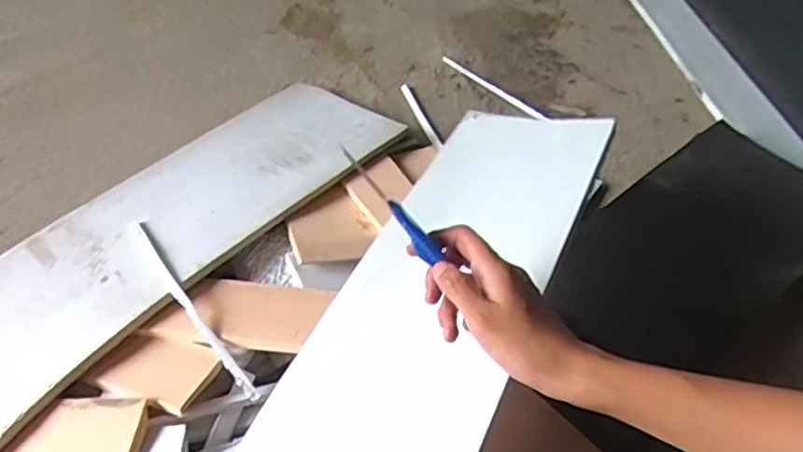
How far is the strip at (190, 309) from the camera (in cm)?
64.7
